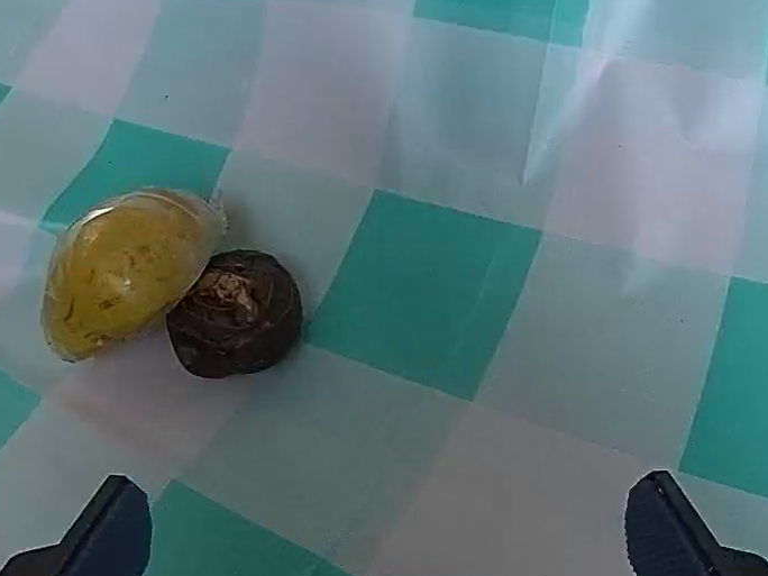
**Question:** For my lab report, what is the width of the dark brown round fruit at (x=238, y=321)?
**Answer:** about 3.2 centimetres

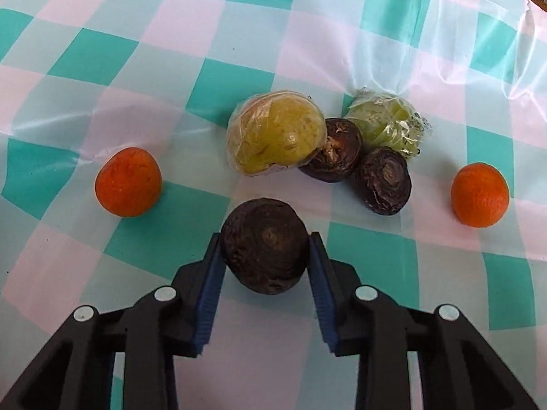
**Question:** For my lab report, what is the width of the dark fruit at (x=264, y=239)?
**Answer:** about 3.5 centimetres

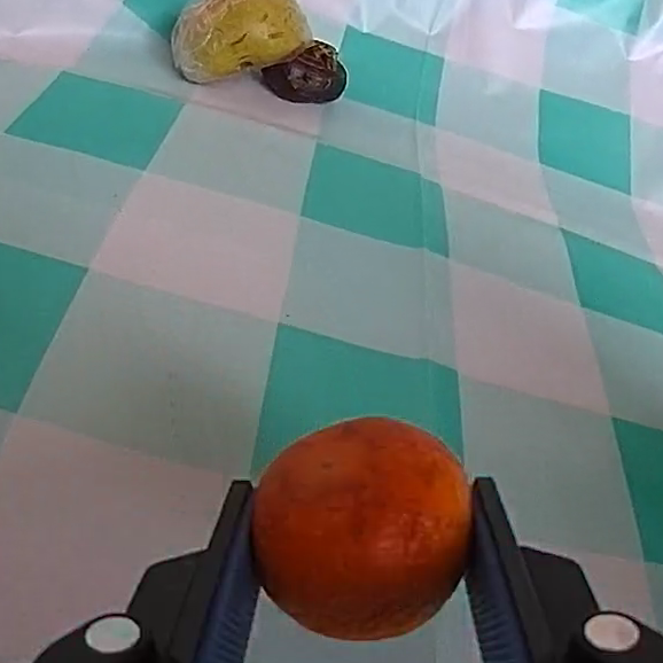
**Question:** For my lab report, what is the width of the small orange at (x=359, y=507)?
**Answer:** about 3.3 centimetres

